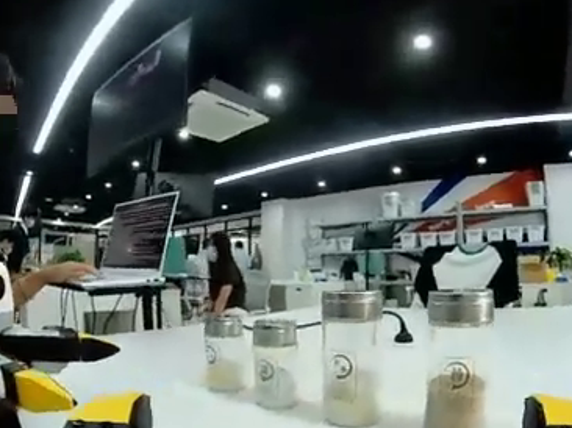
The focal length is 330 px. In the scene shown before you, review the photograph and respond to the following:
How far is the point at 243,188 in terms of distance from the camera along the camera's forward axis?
6.059 m

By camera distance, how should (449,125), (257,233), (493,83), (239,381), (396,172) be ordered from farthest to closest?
(257,233) → (396,172) → (449,125) → (493,83) → (239,381)

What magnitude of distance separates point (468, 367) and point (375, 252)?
3.960 meters

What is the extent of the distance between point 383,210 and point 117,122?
5.004 m

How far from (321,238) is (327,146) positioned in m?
1.776

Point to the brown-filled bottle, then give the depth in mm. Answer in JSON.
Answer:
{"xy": [457, 364], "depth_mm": 193}

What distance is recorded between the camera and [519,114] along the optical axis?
3344 millimetres

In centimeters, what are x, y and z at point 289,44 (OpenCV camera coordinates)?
(-1.7, -157.7, 278.5)

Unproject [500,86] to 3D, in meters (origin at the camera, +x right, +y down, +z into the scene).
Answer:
(2.292, -1.514, 2.912)

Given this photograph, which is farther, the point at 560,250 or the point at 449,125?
the point at 449,125

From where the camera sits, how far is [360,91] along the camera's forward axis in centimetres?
348.3

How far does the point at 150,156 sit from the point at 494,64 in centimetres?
323.2

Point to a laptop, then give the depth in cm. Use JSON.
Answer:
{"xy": [138, 238], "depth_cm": 90.2}

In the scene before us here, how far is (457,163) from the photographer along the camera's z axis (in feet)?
16.274

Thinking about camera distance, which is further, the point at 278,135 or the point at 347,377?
the point at 278,135

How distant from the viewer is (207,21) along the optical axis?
2434 millimetres

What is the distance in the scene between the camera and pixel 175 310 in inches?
86.86

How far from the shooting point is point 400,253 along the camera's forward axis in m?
5.206

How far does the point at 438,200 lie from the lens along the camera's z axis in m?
5.060
